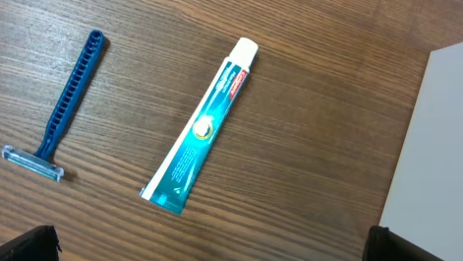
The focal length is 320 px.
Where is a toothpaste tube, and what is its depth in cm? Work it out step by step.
Pixel: (165, 191)
Edge pixels: (159, 205), (242, 38)
Span in the image = √((242 − 159)² + (205 − 38)²) = 186 px
True span ≈ 14.3 cm
Distance from the camera = focal length × true span / span in the image = 320 × 14.3 / 186 = 24.6 cm
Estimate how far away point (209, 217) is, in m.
0.256
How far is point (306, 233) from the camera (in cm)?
26.5
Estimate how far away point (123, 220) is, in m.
0.247
